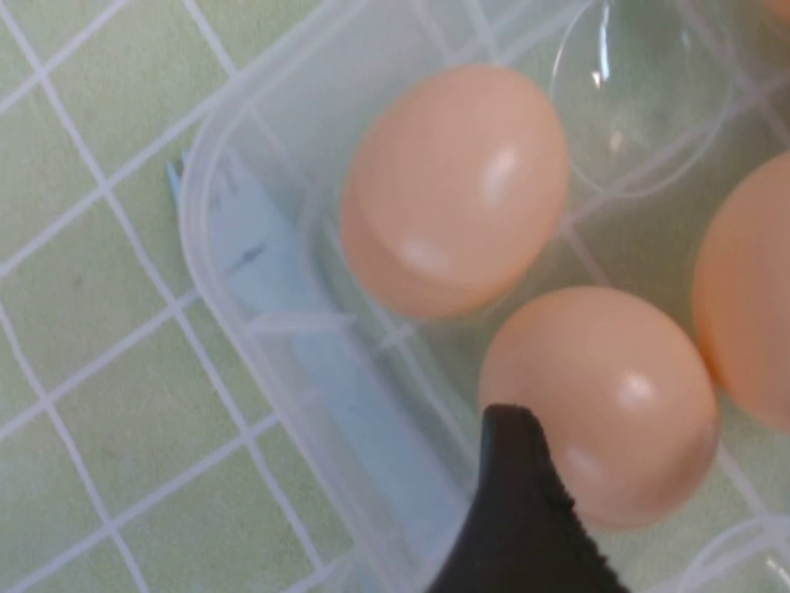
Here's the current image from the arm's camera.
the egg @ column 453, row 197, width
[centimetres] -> 4.4
